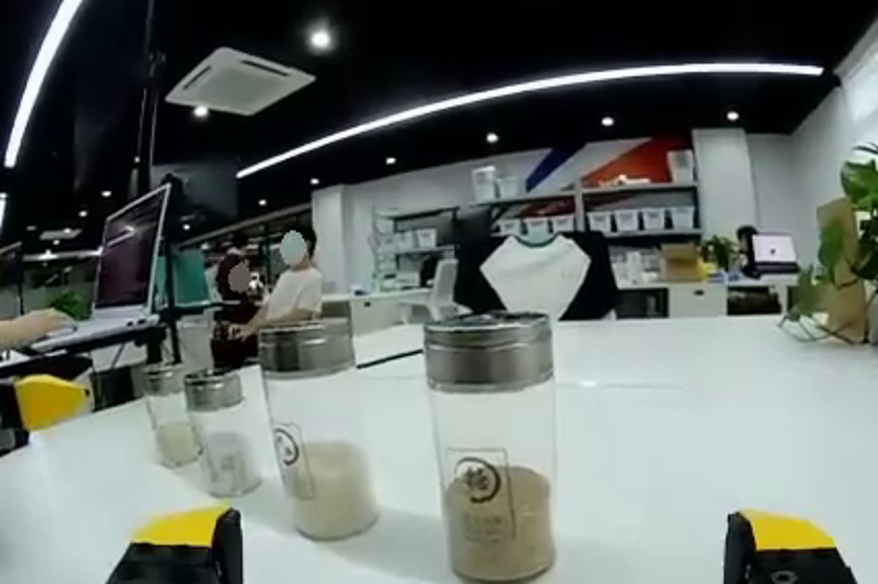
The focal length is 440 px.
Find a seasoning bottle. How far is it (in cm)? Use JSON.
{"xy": [490, 362], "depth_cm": 16.2}
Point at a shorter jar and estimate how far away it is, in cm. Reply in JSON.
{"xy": [214, 399], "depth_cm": 25.1}
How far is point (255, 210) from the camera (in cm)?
579.4
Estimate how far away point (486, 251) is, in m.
1.285
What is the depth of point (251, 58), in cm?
221.1
